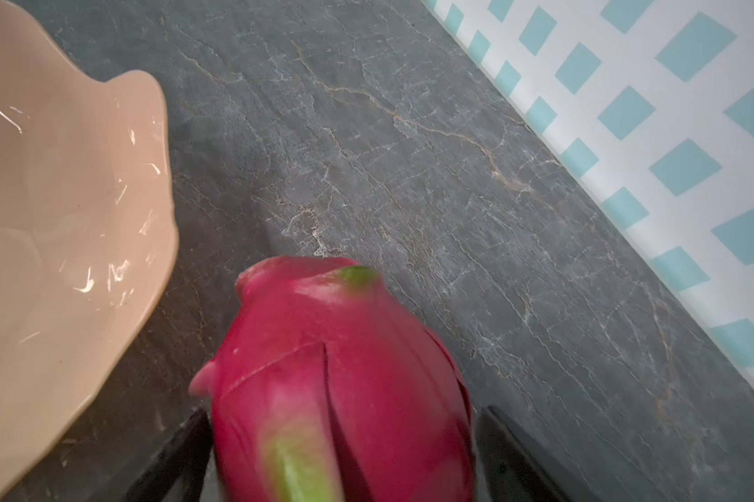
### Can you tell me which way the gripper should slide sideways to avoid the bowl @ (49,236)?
right

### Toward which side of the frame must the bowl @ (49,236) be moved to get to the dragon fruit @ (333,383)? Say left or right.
right

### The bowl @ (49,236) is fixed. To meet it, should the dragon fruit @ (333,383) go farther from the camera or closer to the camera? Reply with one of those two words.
farther

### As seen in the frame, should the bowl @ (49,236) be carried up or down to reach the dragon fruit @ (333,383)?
down

